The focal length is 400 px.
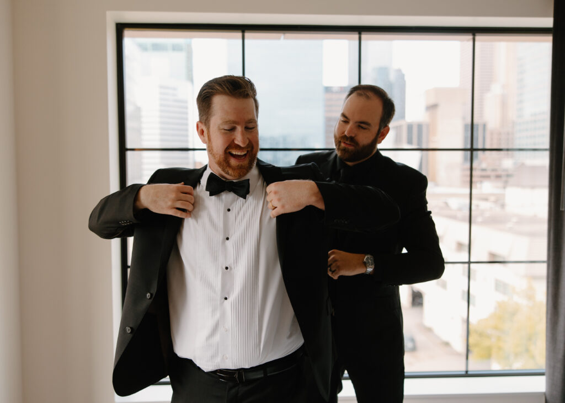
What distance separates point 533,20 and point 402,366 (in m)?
2.33

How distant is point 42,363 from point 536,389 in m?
3.28

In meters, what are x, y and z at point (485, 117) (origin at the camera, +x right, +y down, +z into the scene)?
(1.43, -0.59, 2.80)

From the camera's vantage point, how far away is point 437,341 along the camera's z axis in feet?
9.51

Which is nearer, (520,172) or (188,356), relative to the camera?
(188,356)

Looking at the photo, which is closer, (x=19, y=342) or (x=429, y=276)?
(x=429, y=276)

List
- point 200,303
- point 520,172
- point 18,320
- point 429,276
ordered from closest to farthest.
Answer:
1. point 200,303
2. point 429,276
3. point 18,320
4. point 520,172

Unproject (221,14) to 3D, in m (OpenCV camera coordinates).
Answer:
(-0.37, -1.14, 2.43)

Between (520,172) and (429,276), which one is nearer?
(429,276)

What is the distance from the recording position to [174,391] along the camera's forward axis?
158 cm

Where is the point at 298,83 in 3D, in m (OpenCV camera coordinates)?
(0.11, -0.81, 2.71)

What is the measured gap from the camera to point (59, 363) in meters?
2.47

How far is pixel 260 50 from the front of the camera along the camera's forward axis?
105 inches

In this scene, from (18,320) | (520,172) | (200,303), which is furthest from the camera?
(520,172)

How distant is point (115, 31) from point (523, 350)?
3.65 metres

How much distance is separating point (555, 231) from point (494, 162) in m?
0.60

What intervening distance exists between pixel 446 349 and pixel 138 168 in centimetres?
254

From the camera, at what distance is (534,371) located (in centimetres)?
296

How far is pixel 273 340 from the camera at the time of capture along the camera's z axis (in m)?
1.46

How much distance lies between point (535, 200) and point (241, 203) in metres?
2.39

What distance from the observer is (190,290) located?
1.48 metres

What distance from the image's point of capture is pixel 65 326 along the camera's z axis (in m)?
2.46

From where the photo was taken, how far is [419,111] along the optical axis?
277 cm
